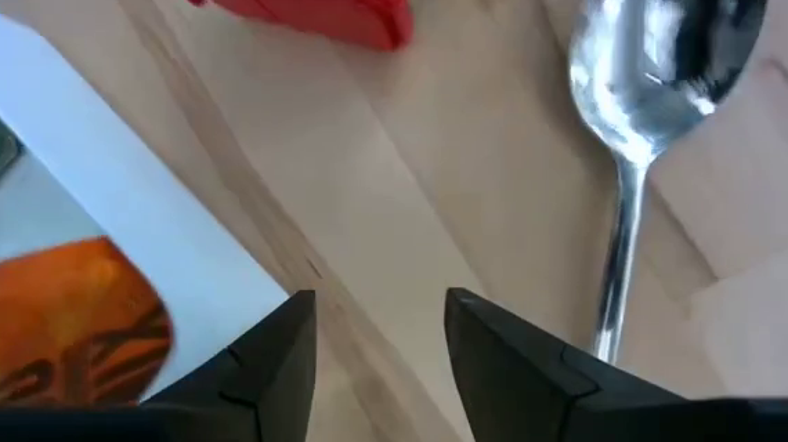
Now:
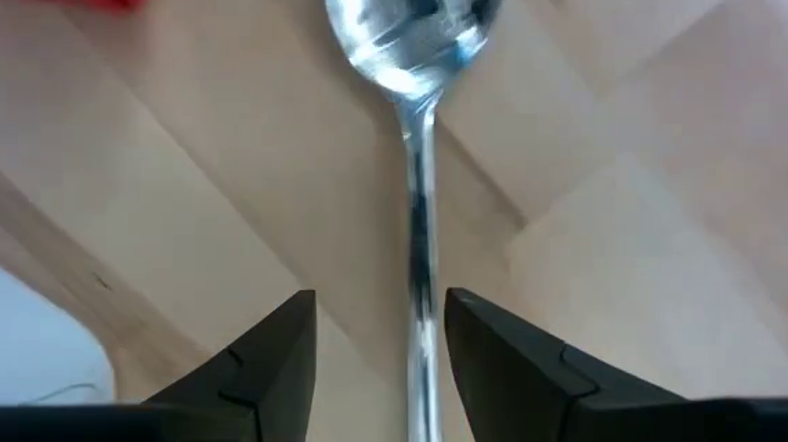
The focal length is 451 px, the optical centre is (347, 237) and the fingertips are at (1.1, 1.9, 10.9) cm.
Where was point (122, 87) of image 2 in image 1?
[368, 112]
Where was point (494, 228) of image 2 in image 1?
[681, 278]
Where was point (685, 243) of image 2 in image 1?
out of view
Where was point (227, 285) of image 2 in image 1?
[421, 288]
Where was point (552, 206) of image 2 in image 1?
[747, 269]
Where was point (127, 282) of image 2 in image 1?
[337, 276]
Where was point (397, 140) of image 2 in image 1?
[608, 186]
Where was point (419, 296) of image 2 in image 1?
[599, 327]
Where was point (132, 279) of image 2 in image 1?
[340, 271]
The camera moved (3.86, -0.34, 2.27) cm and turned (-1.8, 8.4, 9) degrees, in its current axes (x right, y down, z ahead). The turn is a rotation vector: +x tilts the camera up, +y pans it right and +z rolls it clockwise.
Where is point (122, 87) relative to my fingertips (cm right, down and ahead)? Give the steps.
Match in image 1: (368, 112)
Lens distortion: small
Corrected for the turn = (368, 112) rotated by (1.8, -8.4, -9) degrees = (281, 99)
Parallax in x = 281 - 122 = 159 px
Pixels from centre = 281 - 347 = -66 px
Depth = (focal length * move right - pixels from centre * move ahead) / parallax = (451 * 3.86 - (-66) * 2.27) / 159 = (1740.86 - (-149.82)) / 159 = 1890.68 / 159 = 11.9 cm
Right of the camera = (x - centre x) * depth / focal length = (122 - 347) * 11.9 / 451 = -5.9 cm
Down from the camera = (y - centre y) * depth / focal length = (87 - 237) * 11.9 / 451 = -4.0 cm
From the fingertips = (right, down, depth) - fingertips = (-5.9, -4.0, 11.9) - (1.1, 1.9, 10.9) = (-7.0, -5.9, 1.0) cm
Between the fingers? no
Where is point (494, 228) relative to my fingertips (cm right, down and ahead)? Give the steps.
Match in image 1: (681, 278)
Lens distortion: small
Corrected for the turn = (681, 278) rotated by (1.8, -8.4, -9) degrees = (589, 218)
Parallax in x = 589 - 494 = 95 px
Pixels from centre = 589 - 347 = 242 px
Depth = (focal length * move right - pixels from centre * move ahead) / parallax = (451 * 3.86 - 242 * 2.27) / 95 = (1740.86 - 549.34) / 95 = 1191.52 / 95 = 12.5 cm
Right of the camera = (x - centre x) * depth / focal length = (494 - 347) * 12.5 / 451 = 4.1 cm
Down from the camera = (y - centre y) * depth / focal length = (228 - 237) * 12.5 / 451 = -0.2 cm
From the fingertips = (right, down, depth) - fingertips = (4.1, -0.2, 12.5) - (1.1, 1.9, 10.9) = (3.0, -2.1, 1.6) cm
Between the fingers? no
